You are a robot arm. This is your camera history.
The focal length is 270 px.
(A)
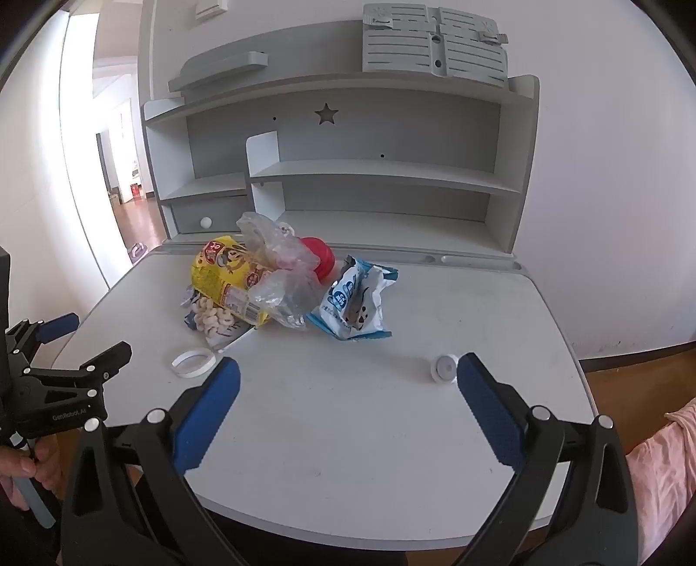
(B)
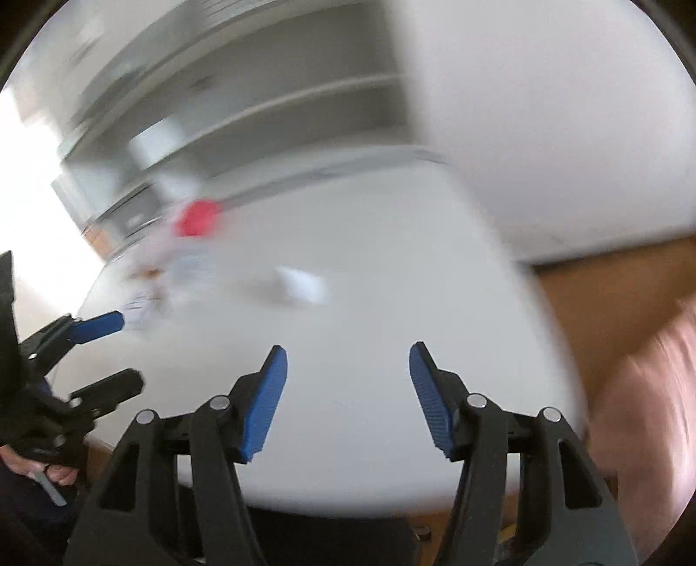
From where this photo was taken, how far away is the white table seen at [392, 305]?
7.4 in
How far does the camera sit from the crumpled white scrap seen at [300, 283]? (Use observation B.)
8.3 in
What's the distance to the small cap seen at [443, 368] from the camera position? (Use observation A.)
9.8 in
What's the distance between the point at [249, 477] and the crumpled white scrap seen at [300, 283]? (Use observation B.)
6.0 in
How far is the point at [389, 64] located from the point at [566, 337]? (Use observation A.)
20.1 in
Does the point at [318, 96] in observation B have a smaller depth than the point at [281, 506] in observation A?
No
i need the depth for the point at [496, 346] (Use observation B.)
5.8 in
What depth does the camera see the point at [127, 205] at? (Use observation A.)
129.5 in
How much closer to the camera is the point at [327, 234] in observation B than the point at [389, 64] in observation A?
3.2 in
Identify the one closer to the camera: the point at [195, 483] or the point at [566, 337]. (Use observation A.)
The point at [195, 483]
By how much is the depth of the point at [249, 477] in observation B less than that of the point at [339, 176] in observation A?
11.1 in
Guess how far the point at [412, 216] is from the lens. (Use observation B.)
9.6 in
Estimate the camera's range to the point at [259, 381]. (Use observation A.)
9.8 in
